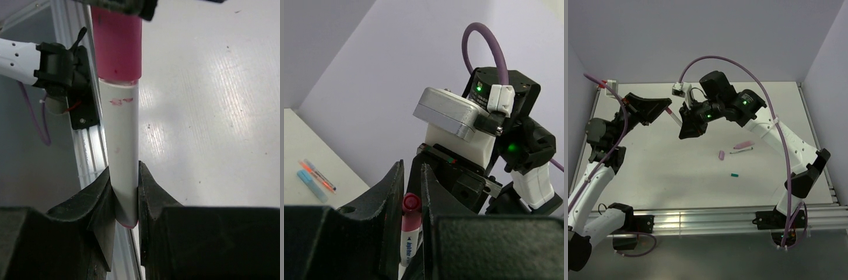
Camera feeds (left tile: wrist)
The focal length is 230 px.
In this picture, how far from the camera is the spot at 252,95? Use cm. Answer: 42.4 cm
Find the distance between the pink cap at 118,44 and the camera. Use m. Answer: 0.061 m
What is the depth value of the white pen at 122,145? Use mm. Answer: 87 mm
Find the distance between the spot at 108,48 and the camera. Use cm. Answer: 6.2 cm
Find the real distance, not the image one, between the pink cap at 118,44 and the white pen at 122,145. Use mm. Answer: 38 mm
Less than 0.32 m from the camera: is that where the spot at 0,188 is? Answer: nope
